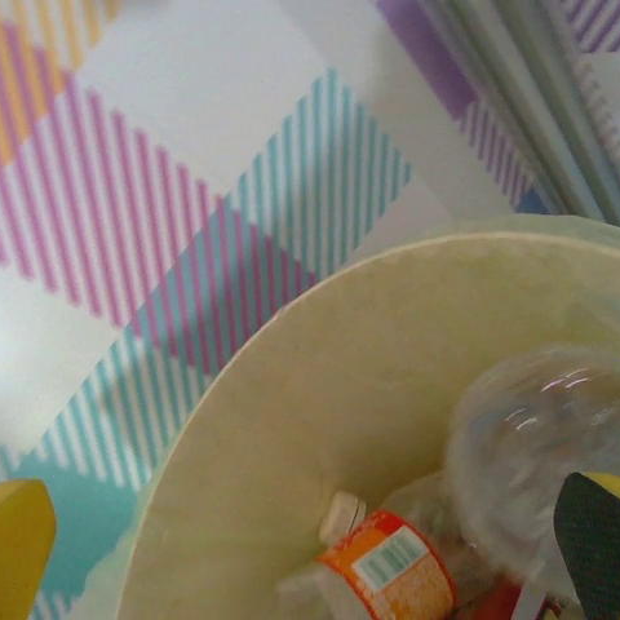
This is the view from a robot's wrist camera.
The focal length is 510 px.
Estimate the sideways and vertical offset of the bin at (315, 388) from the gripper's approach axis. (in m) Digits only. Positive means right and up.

0.008, -0.084

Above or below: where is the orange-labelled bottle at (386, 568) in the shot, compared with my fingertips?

below

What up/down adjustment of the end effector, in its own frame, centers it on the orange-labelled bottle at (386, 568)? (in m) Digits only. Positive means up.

-0.128

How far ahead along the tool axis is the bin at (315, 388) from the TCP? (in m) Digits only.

0.158

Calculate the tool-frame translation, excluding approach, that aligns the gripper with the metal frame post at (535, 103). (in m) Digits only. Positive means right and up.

0.139, 0.051

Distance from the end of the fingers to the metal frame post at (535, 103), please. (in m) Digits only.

0.295

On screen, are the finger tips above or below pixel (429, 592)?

above

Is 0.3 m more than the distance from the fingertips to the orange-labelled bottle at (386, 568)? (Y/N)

Y

